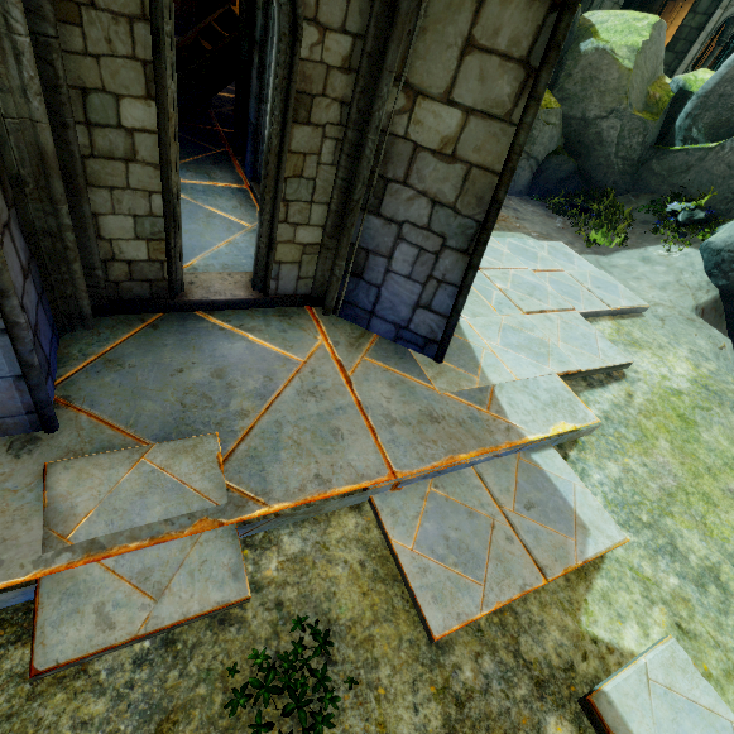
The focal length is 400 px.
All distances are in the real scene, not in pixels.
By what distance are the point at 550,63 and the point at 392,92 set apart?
1.15 meters

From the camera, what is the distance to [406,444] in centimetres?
364

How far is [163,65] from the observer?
2671 mm

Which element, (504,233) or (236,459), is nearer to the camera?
(236,459)

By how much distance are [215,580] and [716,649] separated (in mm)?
3891

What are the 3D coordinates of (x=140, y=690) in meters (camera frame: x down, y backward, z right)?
(1.76, -2.22, -1.23)

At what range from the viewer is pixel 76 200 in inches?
116

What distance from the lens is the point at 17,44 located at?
215 cm

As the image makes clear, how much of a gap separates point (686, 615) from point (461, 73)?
468cm

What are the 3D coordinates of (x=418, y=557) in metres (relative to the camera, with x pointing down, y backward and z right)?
(1.43, -3.10, 0.39)

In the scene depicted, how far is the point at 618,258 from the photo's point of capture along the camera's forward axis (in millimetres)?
9099

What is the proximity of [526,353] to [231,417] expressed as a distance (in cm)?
371

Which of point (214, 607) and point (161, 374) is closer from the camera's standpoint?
point (214, 607)

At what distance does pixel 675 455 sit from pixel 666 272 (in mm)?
5562

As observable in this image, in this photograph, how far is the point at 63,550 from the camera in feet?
7.80

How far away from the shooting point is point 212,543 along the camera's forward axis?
265 centimetres

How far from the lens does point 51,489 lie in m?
2.55

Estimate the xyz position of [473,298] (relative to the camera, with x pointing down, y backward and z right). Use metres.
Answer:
(-0.99, -5.86, 1.53)

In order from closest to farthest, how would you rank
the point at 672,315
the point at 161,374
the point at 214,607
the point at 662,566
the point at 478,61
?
the point at 214,607, the point at 478,61, the point at 161,374, the point at 662,566, the point at 672,315

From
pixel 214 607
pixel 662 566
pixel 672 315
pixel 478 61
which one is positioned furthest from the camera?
pixel 672 315

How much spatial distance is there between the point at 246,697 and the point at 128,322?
10.3 ft

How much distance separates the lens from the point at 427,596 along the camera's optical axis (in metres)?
2.91

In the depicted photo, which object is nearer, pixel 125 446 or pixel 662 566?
pixel 125 446
